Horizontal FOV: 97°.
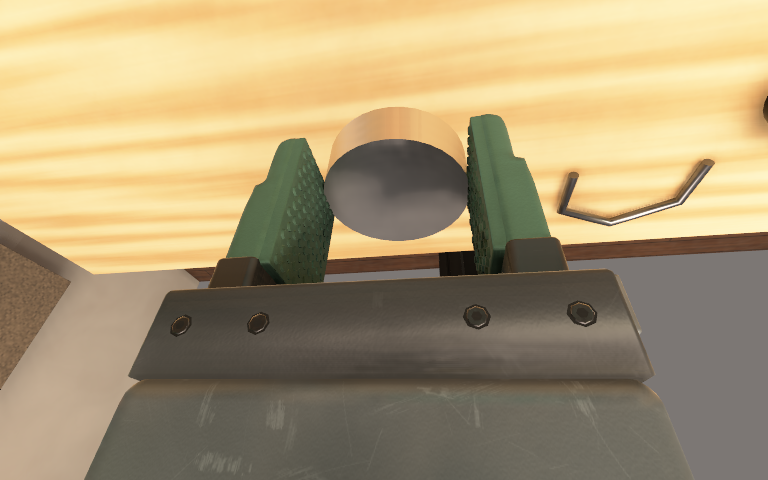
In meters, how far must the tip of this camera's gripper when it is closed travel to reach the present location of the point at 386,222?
0.025

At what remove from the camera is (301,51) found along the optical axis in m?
0.263

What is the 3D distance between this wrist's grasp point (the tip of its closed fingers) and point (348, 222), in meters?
0.032

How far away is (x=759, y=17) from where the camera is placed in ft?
0.761

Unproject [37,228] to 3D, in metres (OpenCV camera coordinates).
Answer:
(-0.480, -0.016, 0.471)

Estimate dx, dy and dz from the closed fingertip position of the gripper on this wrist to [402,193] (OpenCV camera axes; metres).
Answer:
(0.004, 0.009, 0.001)

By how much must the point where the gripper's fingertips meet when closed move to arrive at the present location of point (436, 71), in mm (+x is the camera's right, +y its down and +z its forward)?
(39, -107, 143)

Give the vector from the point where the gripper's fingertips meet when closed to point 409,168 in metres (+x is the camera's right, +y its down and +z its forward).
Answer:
(0.006, 0.002, -0.009)

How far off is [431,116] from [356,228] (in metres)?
0.056

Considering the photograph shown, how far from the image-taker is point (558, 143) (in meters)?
0.322

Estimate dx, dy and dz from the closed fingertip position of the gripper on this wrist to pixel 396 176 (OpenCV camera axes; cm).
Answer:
(0.1, 0.4, -0.6)

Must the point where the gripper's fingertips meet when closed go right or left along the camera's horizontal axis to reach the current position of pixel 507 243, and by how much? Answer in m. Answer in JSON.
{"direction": "right", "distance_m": 0.025}

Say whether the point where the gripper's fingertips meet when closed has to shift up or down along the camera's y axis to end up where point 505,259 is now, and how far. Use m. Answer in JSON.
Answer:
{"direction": "down", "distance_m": 0.031}

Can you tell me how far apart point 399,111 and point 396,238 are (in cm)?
5.6

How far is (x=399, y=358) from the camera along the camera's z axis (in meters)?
0.060

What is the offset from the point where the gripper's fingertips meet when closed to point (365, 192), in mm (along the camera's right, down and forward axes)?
(-10, 9, 2)

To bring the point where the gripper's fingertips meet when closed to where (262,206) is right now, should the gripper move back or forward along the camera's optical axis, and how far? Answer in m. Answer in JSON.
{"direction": "back", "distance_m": 0.029}

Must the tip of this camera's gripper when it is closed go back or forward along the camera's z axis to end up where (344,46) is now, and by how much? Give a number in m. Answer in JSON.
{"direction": "forward", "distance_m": 0.130}

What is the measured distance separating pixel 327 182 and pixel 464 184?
0.166 ft

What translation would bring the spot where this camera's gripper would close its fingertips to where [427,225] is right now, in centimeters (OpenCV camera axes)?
(1.5, 2.1, 1.6)
